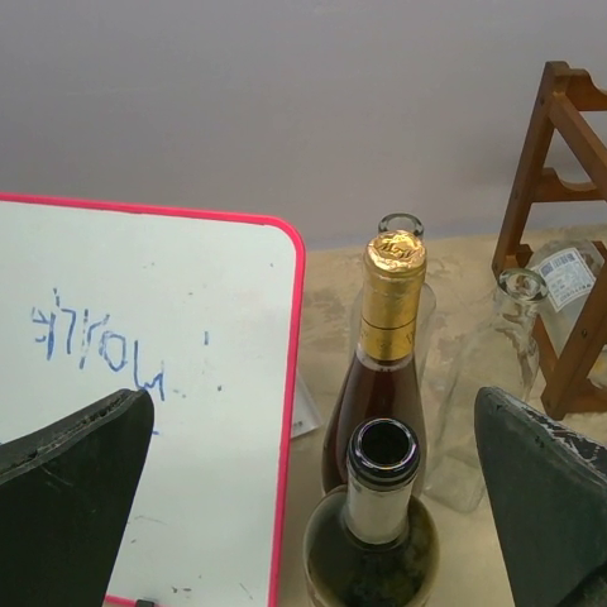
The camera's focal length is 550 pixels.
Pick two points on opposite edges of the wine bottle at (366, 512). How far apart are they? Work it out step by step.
Actual size ≈ 5.9 cm
Endpoints: (314, 512), (426, 512)
Size in pixels = 426 - 314 = 112 px
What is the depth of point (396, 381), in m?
0.293
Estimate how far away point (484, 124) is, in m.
0.639
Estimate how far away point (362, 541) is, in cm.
25.8
